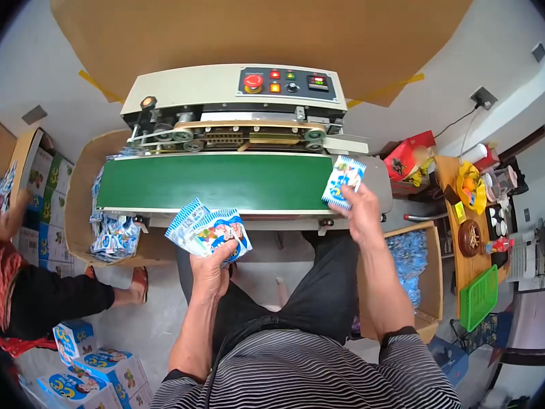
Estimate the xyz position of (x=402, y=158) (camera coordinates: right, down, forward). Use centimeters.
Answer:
(67.0, -23.7, 90.6)

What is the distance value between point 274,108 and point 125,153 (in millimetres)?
787

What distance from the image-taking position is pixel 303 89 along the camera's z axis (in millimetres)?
417

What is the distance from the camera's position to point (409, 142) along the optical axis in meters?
0.857

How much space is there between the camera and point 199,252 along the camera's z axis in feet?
1.186

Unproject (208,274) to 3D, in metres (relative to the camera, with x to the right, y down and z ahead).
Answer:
(-0.111, 0.121, 0.334)

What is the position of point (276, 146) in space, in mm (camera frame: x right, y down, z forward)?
(8, -142, 503)

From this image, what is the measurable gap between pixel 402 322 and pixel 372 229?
205mm

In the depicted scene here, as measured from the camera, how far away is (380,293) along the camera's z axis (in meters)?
0.341

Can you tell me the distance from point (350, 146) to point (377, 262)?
0.947ft

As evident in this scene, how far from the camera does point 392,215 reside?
1220 millimetres

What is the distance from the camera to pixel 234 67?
42.3 centimetres

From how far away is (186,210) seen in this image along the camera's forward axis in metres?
0.351

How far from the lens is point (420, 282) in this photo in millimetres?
704

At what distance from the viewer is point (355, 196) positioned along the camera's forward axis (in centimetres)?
38.9
